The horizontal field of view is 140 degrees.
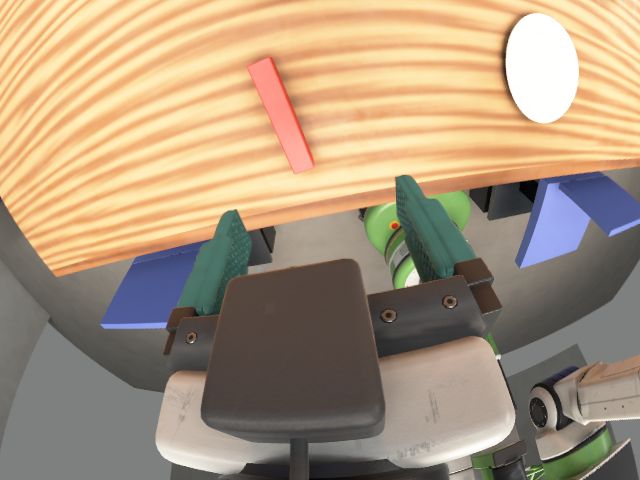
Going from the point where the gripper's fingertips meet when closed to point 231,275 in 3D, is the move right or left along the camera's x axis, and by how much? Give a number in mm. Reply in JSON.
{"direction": "left", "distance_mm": 44}

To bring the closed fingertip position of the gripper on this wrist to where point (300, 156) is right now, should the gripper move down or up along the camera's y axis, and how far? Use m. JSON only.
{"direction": "up", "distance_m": 0.086}

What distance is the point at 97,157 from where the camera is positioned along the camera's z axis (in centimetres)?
30.7

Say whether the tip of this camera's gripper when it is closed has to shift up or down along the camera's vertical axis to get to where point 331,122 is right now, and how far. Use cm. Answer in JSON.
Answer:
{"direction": "up", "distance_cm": 13.3}

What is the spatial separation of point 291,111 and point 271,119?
0.025m

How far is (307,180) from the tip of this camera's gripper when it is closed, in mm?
220

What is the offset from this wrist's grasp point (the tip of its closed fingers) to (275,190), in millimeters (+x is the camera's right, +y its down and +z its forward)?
(-64, -54, 216)

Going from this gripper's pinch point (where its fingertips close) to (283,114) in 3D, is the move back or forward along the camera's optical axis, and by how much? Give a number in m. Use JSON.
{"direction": "forward", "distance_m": 0.121}

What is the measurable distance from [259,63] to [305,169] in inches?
5.67

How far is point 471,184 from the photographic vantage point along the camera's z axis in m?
0.373

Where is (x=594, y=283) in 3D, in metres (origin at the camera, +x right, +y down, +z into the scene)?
(3.910, 0.620, 2.229)

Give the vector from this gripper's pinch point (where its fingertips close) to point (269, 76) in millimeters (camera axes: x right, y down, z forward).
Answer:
(-55, -163, 91)

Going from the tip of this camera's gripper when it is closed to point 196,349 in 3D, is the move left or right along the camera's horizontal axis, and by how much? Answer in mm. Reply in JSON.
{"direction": "left", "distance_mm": 37}

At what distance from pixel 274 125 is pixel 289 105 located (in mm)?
30

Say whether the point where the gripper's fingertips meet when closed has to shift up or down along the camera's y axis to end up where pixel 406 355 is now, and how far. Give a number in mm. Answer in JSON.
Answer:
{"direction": "down", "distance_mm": 46}

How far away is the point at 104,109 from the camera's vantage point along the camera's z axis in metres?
0.262

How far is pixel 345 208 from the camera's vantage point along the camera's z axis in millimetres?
398

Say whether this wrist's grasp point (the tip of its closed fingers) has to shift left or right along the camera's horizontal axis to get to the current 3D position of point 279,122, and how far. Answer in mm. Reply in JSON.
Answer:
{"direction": "left", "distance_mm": 46}

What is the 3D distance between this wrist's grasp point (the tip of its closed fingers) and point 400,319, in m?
0.102

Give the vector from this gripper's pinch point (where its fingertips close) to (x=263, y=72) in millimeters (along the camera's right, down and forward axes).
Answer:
(-61, -167, 88)
